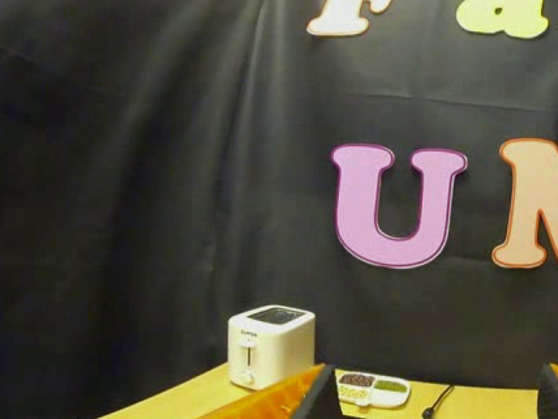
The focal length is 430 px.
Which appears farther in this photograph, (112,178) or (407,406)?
(112,178)

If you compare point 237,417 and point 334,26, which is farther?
point 334,26

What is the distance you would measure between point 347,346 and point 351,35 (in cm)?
88.6

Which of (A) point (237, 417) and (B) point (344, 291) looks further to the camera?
(B) point (344, 291)

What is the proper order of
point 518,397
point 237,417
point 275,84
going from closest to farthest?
point 237,417
point 518,397
point 275,84

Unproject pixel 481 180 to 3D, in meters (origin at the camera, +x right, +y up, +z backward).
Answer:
(0.428, 0.068, -0.806)

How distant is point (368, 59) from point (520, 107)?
40.1 cm

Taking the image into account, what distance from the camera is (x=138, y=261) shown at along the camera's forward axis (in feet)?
3.017

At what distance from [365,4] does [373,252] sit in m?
0.730

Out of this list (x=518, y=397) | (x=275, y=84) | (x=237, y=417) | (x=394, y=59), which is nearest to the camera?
(x=237, y=417)

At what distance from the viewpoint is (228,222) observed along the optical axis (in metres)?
1.065

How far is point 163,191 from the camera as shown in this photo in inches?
38.29

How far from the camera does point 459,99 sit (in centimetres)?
83.5

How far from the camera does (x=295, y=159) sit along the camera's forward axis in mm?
1035

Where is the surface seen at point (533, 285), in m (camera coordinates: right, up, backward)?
(0.524, -0.196, -0.747)

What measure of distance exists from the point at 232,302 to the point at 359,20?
877 millimetres

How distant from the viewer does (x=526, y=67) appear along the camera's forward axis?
0.757 meters

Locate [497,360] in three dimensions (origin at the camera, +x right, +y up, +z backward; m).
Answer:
(0.455, -0.402, -0.786)

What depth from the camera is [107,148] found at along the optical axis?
828 millimetres

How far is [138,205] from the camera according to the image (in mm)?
916

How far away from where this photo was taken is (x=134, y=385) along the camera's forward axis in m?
0.889

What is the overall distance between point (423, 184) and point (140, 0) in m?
0.814

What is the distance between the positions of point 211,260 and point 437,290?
1.850ft
